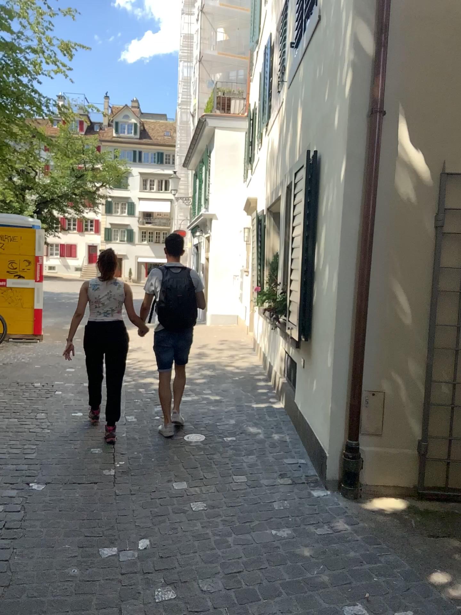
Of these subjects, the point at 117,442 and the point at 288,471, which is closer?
the point at 288,471

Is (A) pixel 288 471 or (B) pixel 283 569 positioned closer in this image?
(B) pixel 283 569

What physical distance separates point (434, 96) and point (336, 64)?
803 millimetres

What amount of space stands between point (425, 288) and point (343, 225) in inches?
26.2

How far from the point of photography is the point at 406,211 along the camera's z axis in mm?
3318

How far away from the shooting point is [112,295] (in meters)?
4.49

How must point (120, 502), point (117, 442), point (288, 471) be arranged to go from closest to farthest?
point (120, 502) → point (288, 471) → point (117, 442)

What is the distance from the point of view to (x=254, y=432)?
15.2 ft

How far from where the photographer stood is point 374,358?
3424 mm

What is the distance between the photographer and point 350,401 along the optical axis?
3369 millimetres

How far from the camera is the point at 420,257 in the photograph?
3.33 metres

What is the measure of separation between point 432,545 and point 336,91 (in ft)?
9.74

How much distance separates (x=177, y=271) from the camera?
14.5ft

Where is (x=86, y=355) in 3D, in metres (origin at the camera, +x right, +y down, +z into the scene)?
(-1.29, 0.44, 4.59)

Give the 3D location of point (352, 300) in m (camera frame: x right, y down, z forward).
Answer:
(0.79, -0.04, 3.37)

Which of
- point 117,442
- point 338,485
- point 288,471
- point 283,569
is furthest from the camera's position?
point 117,442

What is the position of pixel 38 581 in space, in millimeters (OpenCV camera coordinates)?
(-905, 1291, 2416)

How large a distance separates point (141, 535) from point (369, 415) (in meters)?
1.63

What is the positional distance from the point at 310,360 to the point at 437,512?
1.39 meters

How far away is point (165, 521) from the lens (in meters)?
3.02

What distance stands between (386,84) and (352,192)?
0.71 m

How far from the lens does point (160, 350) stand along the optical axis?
14.9ft
